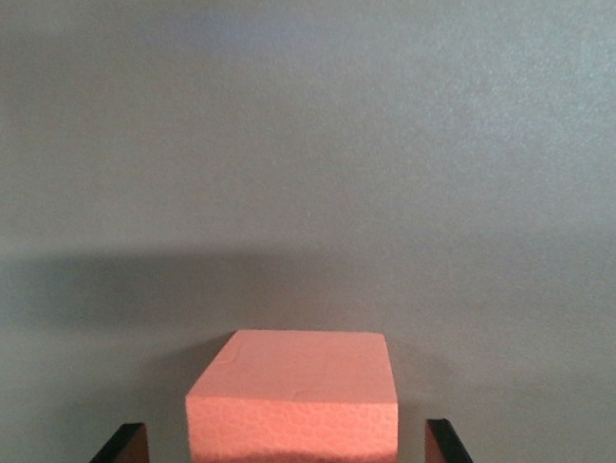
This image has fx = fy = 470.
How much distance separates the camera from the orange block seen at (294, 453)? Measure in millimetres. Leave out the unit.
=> 124
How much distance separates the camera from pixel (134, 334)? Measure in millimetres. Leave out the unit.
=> 193
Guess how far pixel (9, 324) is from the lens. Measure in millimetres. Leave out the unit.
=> 198
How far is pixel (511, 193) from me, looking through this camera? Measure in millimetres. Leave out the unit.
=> 174
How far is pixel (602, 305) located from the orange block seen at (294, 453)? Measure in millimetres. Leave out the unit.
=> 130
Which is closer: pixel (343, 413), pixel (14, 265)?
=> pixel (343, 413)
